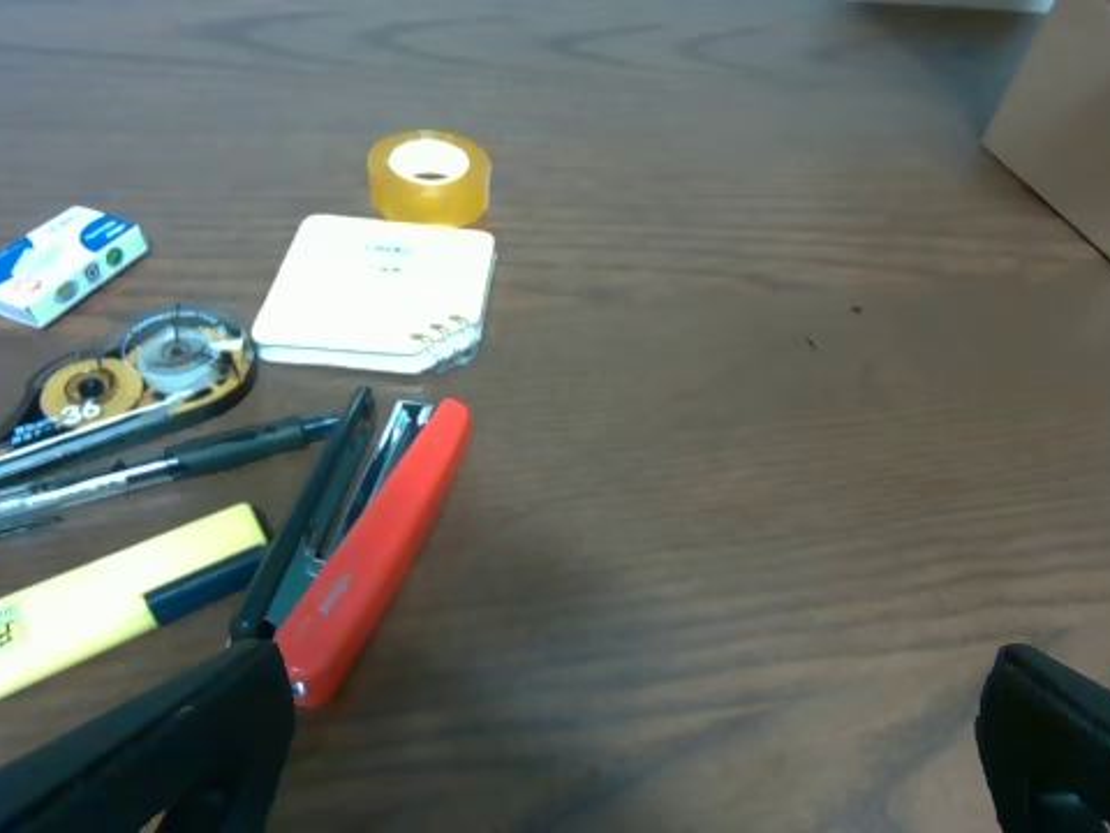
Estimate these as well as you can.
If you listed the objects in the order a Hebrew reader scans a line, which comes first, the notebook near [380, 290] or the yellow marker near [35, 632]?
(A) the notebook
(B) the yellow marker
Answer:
(A)
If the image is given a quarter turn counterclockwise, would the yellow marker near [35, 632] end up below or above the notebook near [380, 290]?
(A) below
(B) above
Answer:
(A)
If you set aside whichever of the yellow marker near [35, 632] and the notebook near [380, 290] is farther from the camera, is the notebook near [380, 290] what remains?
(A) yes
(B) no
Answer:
(B)
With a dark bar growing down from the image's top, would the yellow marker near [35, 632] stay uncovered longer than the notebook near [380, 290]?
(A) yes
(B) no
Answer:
(A)
